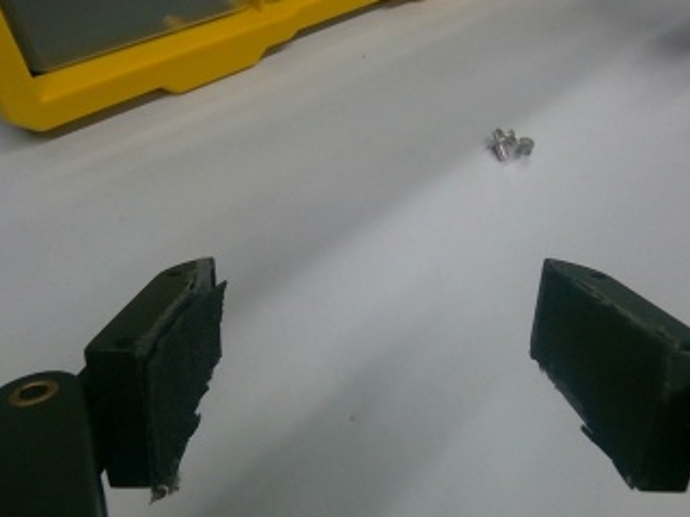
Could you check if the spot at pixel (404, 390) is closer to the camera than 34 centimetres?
yes
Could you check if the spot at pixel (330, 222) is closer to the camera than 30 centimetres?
yes
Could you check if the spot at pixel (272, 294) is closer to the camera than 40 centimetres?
yes
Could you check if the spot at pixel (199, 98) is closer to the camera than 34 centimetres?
yes
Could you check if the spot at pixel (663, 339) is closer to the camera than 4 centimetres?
no
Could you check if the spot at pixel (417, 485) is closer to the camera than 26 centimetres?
yes
